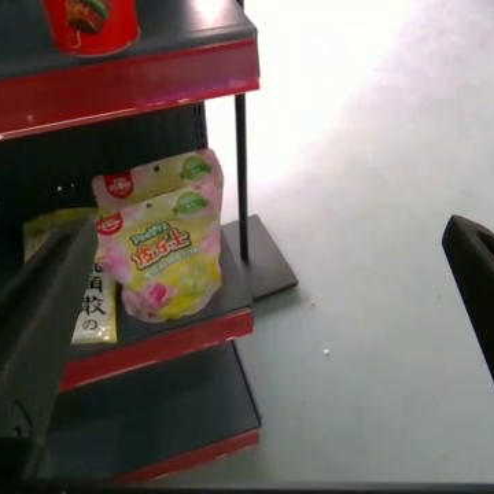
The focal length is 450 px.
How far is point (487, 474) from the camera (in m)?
1.077
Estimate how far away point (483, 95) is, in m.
1.921
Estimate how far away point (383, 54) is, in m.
2.040
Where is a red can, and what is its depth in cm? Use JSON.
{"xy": [95, 29], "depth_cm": 31.8}
